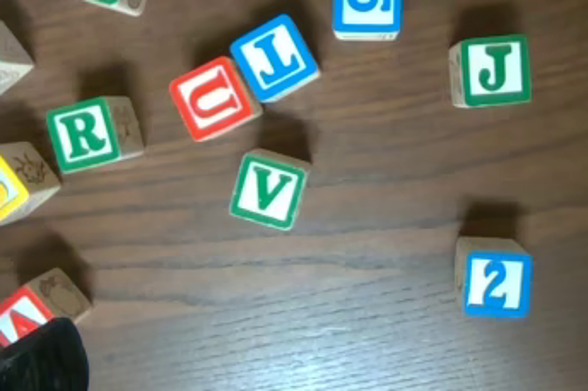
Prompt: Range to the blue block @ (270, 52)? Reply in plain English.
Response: The estimated depth of the blue block @ (270, 52) from the camera is 9.8in.

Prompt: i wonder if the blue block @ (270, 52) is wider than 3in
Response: No.

